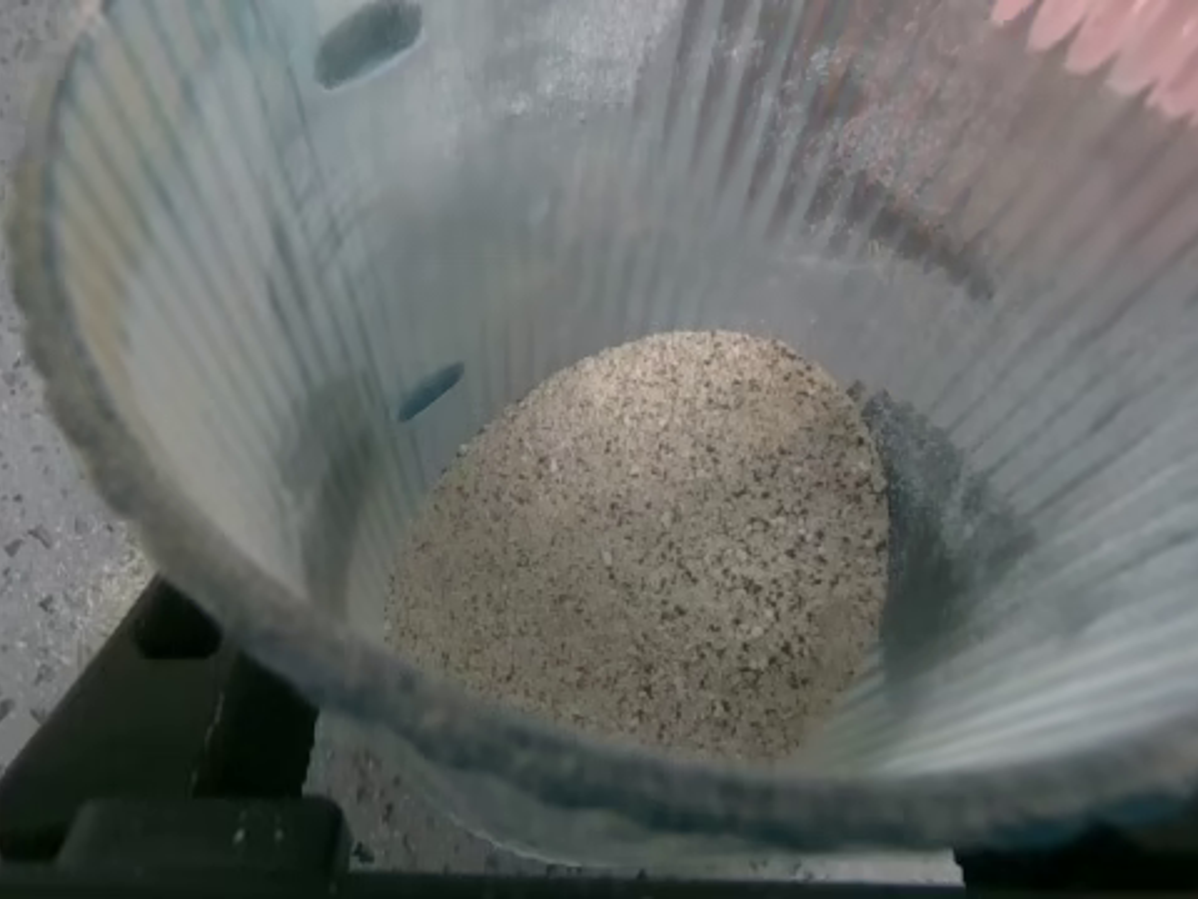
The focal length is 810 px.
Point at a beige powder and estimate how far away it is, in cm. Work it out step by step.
Position in the image: (640, 565)
Endpoints: (441, 479), (883, 584)
Span in pixels = sqrt((883 - 441)^2 + (584 - 479)^2) = 454 px
Actual span: about 8.4 cm
Distance = focal length * actual span / span in pixels = 810 * 8.4 / 454 = 15.0 cm
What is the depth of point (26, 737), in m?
0.143
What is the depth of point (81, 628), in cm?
15.1
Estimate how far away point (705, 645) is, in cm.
14.2
